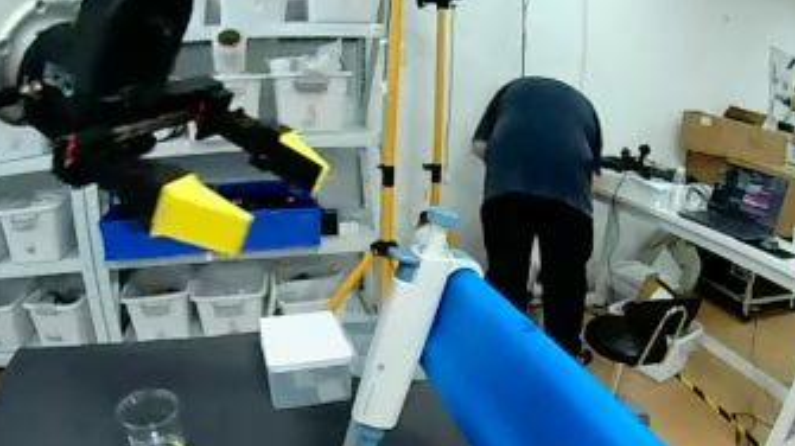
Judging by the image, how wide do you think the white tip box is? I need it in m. 0.107 m
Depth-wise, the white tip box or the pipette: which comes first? The pipette
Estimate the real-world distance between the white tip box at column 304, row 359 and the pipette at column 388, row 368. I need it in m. 0.301 m
